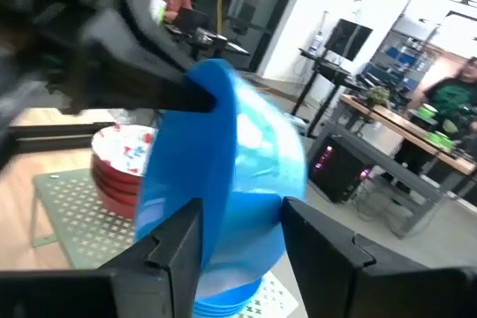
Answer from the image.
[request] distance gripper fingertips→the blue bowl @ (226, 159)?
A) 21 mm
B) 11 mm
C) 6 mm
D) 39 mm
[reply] A) 21 mm
